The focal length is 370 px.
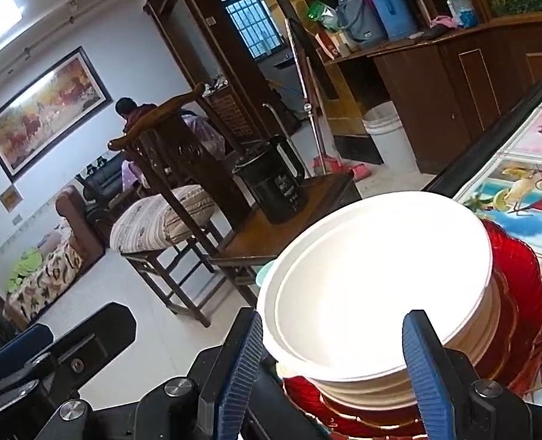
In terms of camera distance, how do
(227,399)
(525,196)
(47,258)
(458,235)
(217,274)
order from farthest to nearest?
(47,258), (217,274), (525,196), (458,235), (227,399)

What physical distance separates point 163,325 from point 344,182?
1428 mm

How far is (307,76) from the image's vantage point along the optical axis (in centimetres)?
217.5

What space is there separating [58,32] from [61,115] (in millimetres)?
1142

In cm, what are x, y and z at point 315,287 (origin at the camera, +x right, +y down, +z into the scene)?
(2.9, 4.5, 24.2)

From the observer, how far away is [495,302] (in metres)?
0.185

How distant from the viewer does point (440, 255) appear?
20.5 centimetres

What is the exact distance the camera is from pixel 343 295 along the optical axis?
23.4 centimetres

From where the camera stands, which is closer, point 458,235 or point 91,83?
point 458,235

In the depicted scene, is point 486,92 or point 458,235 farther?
point 486,92

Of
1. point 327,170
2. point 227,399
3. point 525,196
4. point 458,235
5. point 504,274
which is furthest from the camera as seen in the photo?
point 327,170

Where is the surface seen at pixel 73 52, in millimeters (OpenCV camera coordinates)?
(-2759, -2227, 4114)

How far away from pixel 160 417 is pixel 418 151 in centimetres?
193.3

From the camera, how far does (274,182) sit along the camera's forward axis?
3.703ft

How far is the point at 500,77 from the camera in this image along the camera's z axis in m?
1.236

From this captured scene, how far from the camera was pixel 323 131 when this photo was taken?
2499mm

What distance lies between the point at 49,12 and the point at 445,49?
13.920 feet

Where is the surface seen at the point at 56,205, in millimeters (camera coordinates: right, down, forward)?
(-2597, -183, 3900)

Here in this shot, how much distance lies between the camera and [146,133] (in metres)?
1.157

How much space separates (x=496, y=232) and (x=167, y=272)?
1590 millimetres

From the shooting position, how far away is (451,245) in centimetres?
19.9

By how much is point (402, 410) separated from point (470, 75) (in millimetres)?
1510

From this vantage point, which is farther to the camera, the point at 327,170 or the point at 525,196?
the point at 327,170
